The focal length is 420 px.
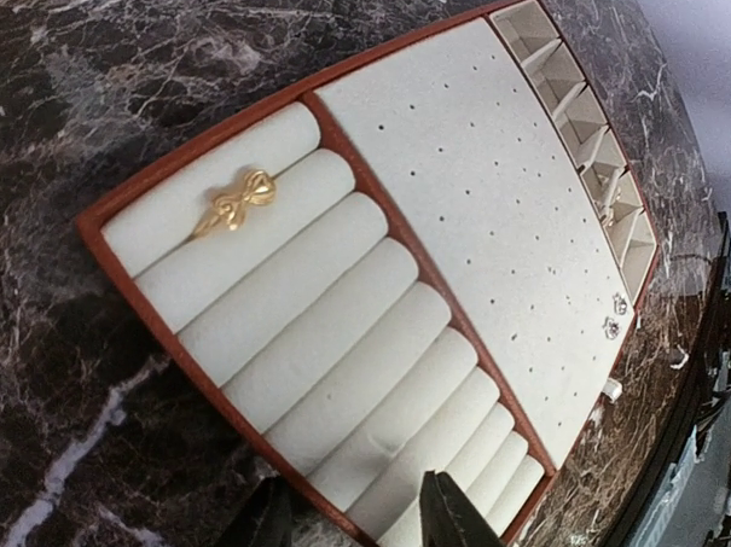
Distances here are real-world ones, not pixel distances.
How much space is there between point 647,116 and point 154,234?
14.51 inches

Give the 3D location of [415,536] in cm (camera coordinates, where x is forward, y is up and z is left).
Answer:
(9.7, -7.1, -1.4)

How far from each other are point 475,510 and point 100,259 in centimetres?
8.8

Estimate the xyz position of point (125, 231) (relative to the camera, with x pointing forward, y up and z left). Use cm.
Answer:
(6.9, 0.8, 4.5)

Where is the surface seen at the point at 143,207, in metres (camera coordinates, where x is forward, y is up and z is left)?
(0.071, 0.013, 0.043)

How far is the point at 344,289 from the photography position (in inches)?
3.68

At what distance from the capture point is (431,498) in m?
0.079

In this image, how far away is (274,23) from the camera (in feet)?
0.372

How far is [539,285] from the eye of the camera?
0.128 metres

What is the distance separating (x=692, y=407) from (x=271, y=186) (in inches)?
16.61

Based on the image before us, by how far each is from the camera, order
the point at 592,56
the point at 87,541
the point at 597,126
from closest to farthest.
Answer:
the point at 87,541, the point at 597,126, the point at 592,56

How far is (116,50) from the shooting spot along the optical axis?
88mm

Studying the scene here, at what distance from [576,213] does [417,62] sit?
8.4 centimetres

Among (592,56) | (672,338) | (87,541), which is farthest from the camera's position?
(672,338)

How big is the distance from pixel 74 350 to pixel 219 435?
0.042 m

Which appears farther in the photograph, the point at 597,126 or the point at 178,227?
the point at 597,126

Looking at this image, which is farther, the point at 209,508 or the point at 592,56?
the point at 592,56

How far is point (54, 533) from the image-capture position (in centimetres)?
7.0

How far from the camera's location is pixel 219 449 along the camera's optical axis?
9.6 cm

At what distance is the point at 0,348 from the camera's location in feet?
0.229

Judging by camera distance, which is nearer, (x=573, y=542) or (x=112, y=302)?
(x=112, y=302)

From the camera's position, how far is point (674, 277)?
0.272m

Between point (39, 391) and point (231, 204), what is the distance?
65mm
